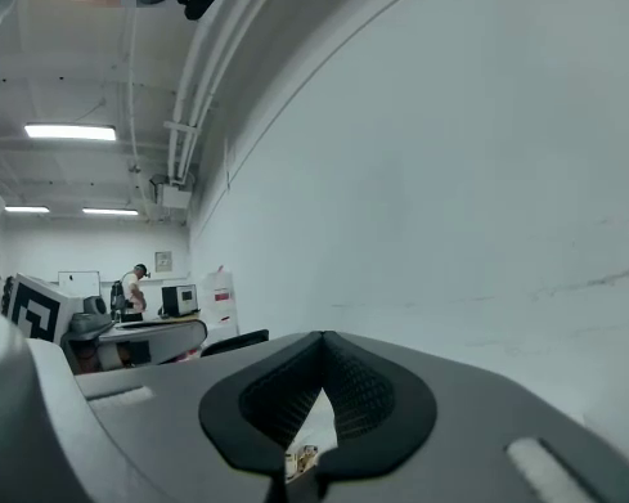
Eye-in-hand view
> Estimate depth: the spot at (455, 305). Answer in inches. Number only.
15.0
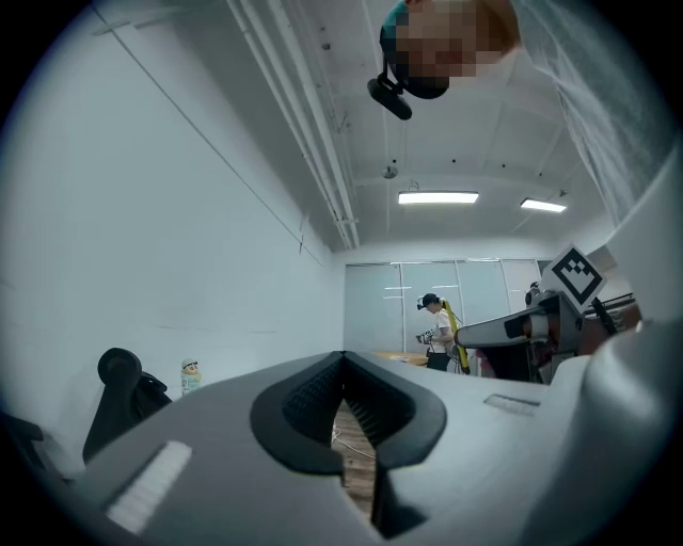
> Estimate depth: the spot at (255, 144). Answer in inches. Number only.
44.5
